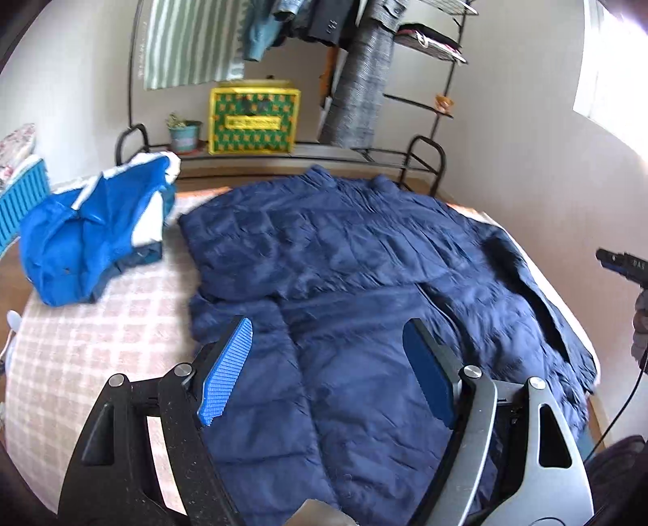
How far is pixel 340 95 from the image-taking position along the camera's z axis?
0.728 m

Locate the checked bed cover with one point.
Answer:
(101, 343)

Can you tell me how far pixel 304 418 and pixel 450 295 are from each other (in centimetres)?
26.0

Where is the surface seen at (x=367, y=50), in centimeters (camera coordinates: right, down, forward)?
(14.1, -67.6, 60.1)

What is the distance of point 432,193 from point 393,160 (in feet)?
1.223

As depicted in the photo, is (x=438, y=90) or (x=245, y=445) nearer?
(x=245, y=445)

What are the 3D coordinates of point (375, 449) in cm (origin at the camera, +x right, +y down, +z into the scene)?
(4.5, 17.2, 17.2)

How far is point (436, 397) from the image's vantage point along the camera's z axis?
6.9 cm

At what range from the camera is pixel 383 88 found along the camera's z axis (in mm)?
778

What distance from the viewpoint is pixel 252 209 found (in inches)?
16.37

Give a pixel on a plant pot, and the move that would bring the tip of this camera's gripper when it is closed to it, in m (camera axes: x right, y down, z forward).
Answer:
[184,134], offset (-0.556, -0.524, 0.665)

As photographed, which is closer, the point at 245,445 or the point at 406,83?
the point at 245,445

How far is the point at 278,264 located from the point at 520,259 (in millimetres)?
444

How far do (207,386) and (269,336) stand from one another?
181mm

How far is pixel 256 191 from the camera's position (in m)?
0.463

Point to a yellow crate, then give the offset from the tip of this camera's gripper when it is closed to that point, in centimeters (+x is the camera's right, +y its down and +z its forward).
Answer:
(253, 121), offset (-26.2, -53.6, 67.2)

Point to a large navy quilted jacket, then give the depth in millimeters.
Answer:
[344,263], 335 millimeters

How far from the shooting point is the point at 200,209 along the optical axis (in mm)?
387

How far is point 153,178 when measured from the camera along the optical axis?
0.928 ft

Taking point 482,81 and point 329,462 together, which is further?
point 482,81

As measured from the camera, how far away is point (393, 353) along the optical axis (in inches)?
9.77

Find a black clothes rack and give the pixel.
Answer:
[421,161]
